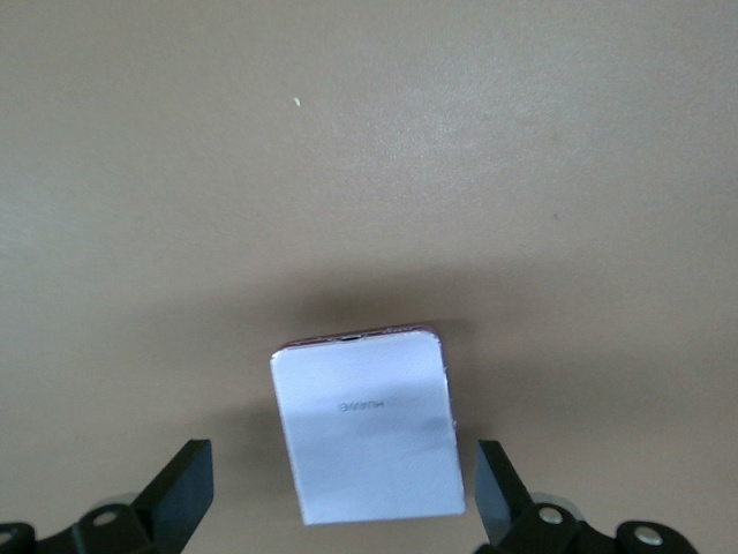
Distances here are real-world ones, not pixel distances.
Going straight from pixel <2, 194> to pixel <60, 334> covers 0.070 m.
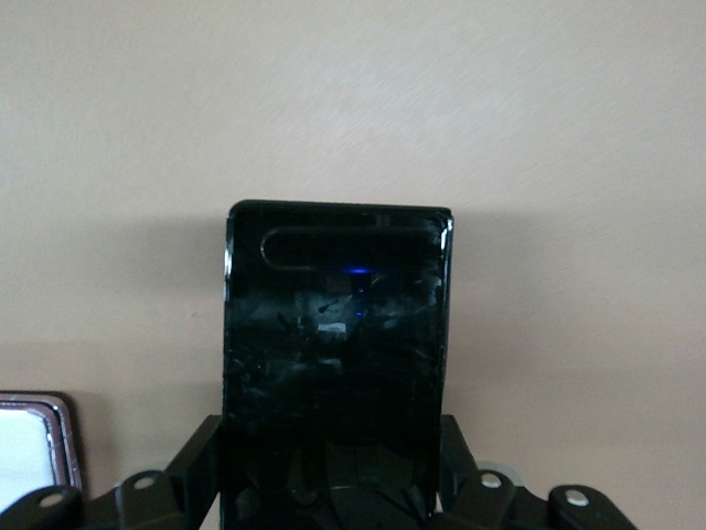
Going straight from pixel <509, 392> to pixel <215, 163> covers 0.160 m.
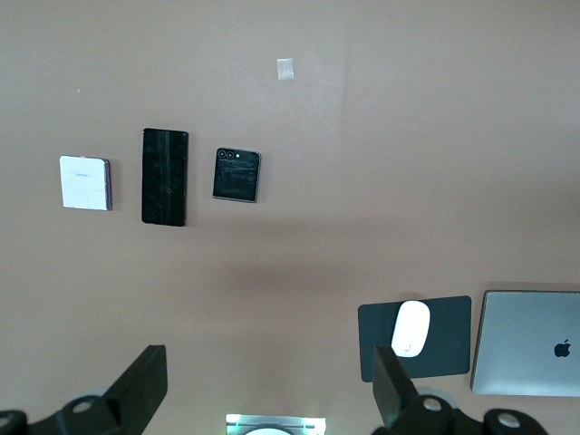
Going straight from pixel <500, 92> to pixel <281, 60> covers 0.352 m.
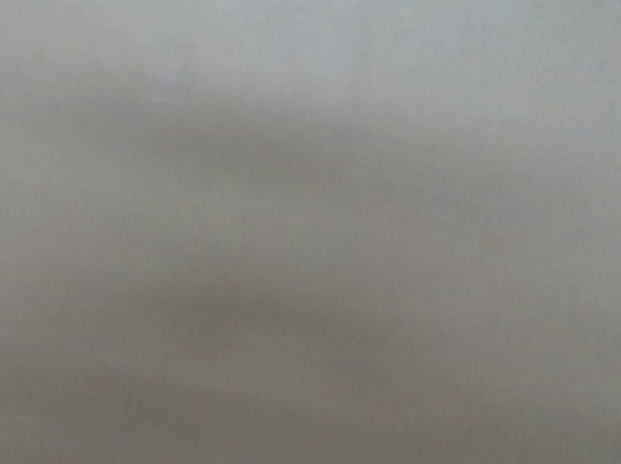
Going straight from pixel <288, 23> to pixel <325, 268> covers 0.133 m.
